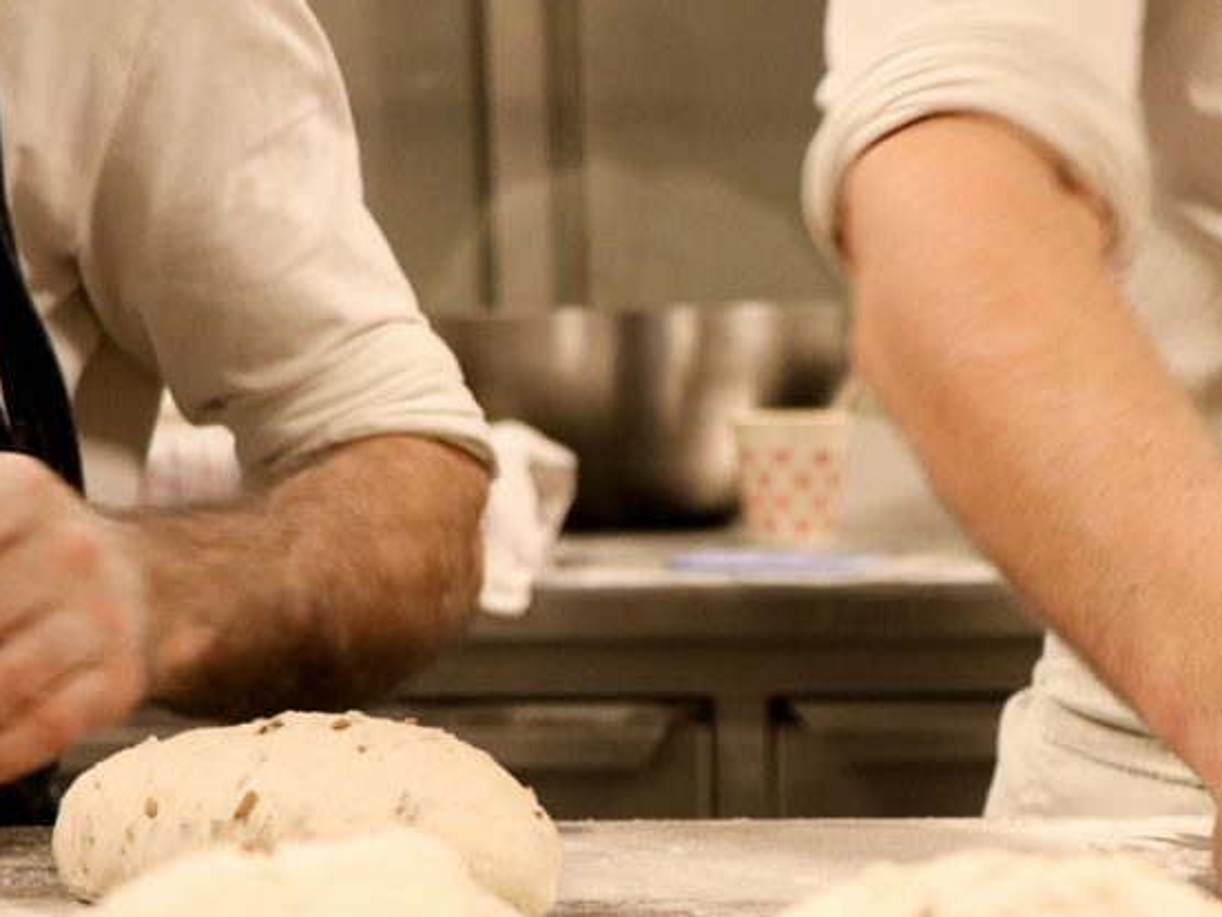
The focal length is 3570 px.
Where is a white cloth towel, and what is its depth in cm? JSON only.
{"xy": [521, 512], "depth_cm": 231.7}
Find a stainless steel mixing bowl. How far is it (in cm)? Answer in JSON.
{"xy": [651, 393], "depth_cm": 259.6}
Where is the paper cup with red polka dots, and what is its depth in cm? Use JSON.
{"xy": [791, 472], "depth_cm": 251.0}
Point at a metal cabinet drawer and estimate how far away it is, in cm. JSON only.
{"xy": [541, 749], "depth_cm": 225.4}
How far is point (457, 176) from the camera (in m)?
2.82
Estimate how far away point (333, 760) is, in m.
1.54
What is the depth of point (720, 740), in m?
2.25
